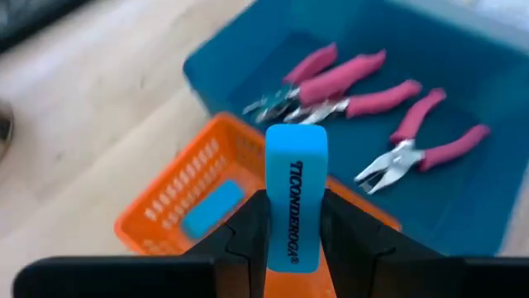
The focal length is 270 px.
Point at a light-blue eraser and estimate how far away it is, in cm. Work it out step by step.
Pixel: (296, 141)
Edge pixels: (269, 198), (321, 198)
Size in pixels = 321 - 269 = 52 px
True size ≈ 1.8 cm
Depth = focal length × true size / size in pixels = 270 × 1.8 / 52 = 9.3 cm
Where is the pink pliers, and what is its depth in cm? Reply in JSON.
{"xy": [393, 162], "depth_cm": 23.9}
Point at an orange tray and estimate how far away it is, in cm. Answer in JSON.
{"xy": [223, 156], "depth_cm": 23.7}
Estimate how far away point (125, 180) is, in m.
0.25
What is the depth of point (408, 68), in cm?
28.7
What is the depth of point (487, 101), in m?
0.26
